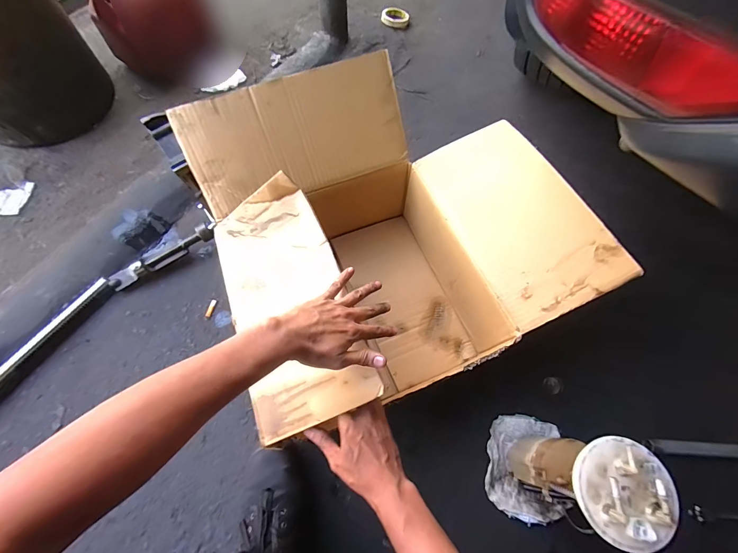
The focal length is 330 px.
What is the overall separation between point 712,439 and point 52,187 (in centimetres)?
178.1

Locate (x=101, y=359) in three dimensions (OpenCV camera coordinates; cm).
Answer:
(-60.7, 19.0, 75.9)

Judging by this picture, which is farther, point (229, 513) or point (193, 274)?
point (193, 274)

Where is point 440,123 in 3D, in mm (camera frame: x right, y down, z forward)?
(227, -483, 1056)

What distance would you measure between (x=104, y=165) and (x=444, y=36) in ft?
3.970

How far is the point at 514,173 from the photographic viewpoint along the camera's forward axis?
61.0cm

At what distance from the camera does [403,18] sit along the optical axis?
123.9 centimetres

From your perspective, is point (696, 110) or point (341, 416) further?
point (341, 416)

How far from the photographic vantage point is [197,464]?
2.206 feet

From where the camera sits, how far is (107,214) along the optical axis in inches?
35.02

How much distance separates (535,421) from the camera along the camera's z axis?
0.702 m

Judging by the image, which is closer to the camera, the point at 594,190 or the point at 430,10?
the point at 594,190

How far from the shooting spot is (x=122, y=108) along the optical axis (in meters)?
1.082

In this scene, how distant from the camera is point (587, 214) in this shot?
55.6cm

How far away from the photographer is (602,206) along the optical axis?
94.7 cm

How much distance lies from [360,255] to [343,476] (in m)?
0.526

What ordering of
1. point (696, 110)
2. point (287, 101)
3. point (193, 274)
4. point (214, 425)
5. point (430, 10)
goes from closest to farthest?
point (696, 110) < point (287, 101) < point (214, 425) < point (193, 274) < point (430, 10)

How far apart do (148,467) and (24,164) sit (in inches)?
45.76

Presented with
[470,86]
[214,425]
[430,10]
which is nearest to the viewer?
[214,425]

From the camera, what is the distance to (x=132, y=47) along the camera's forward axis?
3.367 feet

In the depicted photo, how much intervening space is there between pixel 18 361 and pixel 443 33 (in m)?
1.569

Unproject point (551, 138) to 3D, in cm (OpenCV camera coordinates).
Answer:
(54.4, -41.0, 99.4)

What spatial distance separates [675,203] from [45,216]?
5.342 feet
